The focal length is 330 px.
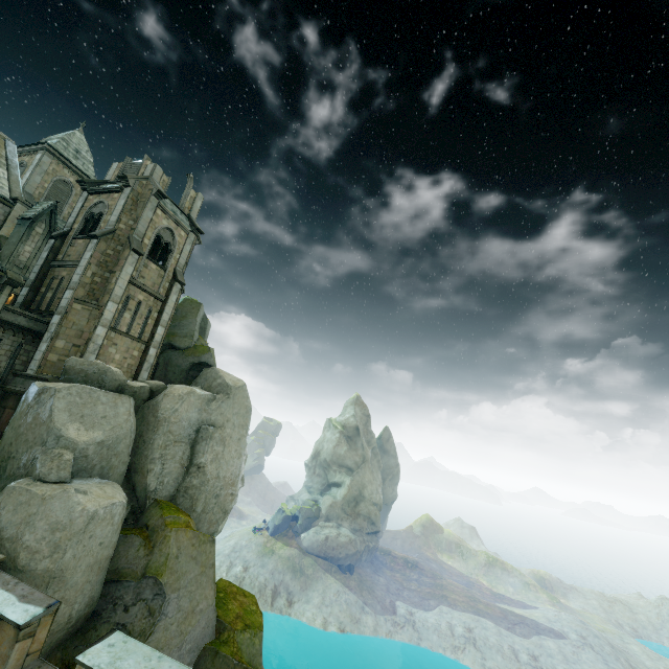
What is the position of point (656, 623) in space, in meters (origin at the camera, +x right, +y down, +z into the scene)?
(60.77, 54.46, 63.03)

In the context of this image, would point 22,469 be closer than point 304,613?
Yes

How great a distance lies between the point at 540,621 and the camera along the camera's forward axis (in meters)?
49.8

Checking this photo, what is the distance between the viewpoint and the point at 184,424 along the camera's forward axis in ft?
69.2

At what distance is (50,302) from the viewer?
70.0 ft

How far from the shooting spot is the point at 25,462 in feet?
50.0

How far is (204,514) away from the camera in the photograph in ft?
69.4

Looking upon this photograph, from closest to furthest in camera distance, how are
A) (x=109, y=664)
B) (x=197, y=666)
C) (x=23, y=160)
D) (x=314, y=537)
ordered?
1. (x=109, y=664)
2. (x=197, y=666)
3. (x=23, y=160)
4. (x=314, y=537)

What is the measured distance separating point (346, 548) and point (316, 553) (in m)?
4.74

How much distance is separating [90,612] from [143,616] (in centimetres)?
219

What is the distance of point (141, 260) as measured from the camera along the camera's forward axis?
2331 cm

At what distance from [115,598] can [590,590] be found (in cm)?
9420

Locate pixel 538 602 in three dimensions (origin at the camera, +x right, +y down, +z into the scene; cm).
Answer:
(3631, 4764, 5944)

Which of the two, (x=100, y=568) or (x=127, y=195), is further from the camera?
(x=127, y=195)

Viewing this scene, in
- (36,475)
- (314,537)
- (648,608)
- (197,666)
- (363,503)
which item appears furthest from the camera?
(648,608)

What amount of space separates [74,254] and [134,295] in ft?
14.8

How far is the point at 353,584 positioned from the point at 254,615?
37072 millimetres

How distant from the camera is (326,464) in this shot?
218 feet

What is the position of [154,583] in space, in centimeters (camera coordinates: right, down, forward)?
(-844, 1167, 1566)

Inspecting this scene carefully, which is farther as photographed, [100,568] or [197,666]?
[197,666]

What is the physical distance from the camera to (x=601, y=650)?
4531cm

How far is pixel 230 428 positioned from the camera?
2417 centimetres

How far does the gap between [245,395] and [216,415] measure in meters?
3.36
